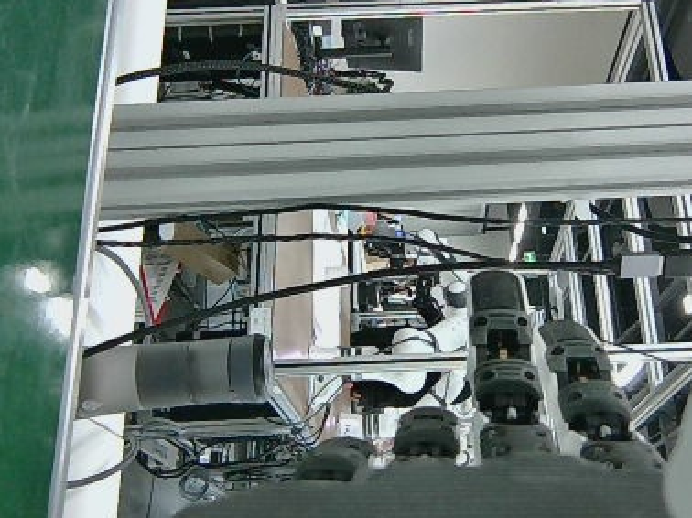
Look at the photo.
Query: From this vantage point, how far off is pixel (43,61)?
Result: About 27.8 cm.
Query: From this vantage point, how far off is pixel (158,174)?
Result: About 47.6 cm.
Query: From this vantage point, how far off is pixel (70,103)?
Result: About 29.9 cm.
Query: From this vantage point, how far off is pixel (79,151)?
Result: About 30.7 cm.
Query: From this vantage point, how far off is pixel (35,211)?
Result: About 27.0 cm.
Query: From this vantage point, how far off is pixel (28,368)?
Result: About 26.1 cm.
